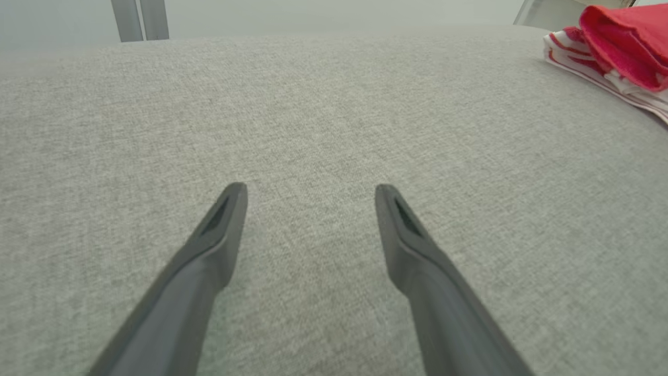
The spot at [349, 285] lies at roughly 107 mm from the camera.
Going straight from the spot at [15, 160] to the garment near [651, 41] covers 430 mm.
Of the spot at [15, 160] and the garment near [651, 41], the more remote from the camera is the garment near [651, 41].
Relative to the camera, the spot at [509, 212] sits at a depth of 148 mm.
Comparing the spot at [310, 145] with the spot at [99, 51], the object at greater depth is the spot at [99, 51].
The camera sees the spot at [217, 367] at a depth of 82 mm.
